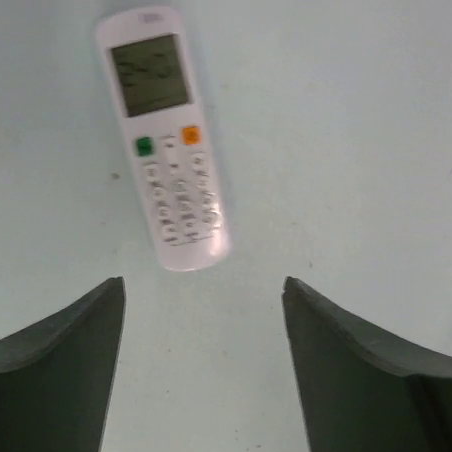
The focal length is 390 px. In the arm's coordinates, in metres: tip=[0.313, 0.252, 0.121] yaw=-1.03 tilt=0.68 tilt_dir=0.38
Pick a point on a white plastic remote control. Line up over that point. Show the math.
White plastic remote control: pixel (143, 45)
Where the gripper would land: (184, 232)
Error right in the image ≈ -0.021 m
Error up in the image ≈ 0.111 m
Image right, in the arm's axes = (cos(yaw), sin(yaw)) = (cos(-1.03), sin(-1.03)) = (0.515, -0.857)
Image up, in the arm's axes = (-sin(yaw), cos(yaw)) = (0.857, 0.515)
Move = error right × image right + error up × image up = -0.021 × (0.515, -0.857) + 0.111 × (0.857, 0.515) = (0.084, 0.075) m
Target = tip + move = (0.313, 0.252) + (0.084, 0.075) = (0.397, 0.327) m
Length of the move = √(0.084² + 0.075²) = 0.113 m
Lined up before moving (within 0.02 m)? 0.113 ≥ 0.02, so no
